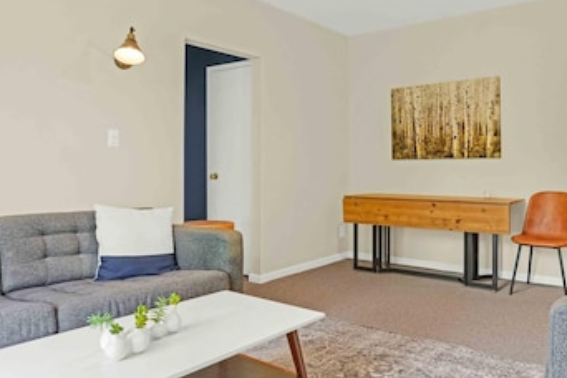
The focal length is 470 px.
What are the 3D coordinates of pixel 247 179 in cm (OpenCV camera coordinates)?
(-31, -10, 447)

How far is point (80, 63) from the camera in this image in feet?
9.94

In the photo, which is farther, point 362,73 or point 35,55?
point 362,73

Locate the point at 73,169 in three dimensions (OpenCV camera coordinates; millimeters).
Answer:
(-1258, -127, 3028)

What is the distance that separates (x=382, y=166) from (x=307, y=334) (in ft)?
8.06

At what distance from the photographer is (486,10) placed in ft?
13.3

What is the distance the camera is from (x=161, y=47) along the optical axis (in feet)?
11.2

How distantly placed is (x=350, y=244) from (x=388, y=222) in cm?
96

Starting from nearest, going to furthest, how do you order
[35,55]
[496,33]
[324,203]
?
[35,55] → [496,33] → [324,203]

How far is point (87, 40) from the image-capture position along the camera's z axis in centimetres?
305

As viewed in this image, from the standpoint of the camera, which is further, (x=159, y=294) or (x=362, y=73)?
(x=362, y=73)

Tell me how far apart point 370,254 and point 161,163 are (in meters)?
2.57

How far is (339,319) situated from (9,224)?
6.50 ft

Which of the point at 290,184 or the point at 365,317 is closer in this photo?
the point at 365,317

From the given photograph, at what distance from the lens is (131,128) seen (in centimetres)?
330

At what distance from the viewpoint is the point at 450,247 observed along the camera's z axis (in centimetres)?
444

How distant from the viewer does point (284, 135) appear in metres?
4.41

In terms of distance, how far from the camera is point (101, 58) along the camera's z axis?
10.3ft

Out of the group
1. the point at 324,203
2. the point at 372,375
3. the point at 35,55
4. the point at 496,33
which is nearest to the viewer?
the point at 372,375

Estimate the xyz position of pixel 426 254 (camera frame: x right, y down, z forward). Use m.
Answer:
(1.46, 0.65, 4.62)

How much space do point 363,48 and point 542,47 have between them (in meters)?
1.86

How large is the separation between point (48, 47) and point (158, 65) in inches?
28.3

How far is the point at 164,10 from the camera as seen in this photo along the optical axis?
343 centimetres
